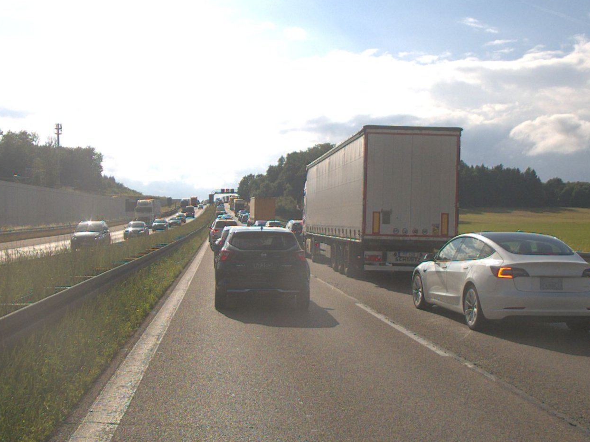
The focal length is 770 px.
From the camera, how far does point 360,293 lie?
689 inches

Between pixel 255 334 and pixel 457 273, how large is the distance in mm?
3800

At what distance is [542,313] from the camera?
36.4ft

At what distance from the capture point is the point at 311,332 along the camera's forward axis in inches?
437

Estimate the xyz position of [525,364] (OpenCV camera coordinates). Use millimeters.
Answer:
(2573, 1534, 8795)

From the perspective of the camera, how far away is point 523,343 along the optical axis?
414 inches

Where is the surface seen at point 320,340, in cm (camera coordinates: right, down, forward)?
(33, 152, 1026)

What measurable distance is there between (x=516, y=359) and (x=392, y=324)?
3166 millimetres

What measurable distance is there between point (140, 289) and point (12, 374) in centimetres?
896

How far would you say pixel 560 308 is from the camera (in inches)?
436

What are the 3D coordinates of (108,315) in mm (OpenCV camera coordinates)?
(-2513, 1215, 10217)

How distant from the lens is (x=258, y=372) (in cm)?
799

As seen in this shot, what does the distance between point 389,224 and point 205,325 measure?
10.1m

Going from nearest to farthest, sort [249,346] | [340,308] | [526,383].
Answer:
1. [526,383]
2. [249,346]
3. [340,308]

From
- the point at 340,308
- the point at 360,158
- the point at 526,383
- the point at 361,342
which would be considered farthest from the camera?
the point at 360,158

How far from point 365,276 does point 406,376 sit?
49.8ft

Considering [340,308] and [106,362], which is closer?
[106,362]

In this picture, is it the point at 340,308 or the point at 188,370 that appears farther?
the point at 340,308

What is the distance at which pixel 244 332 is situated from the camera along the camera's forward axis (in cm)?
1090

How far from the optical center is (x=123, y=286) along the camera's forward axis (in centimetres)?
1276

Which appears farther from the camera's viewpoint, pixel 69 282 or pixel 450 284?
pixel 450 284

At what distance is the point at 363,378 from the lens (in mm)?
7863

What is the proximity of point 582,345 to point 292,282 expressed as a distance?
499 cm
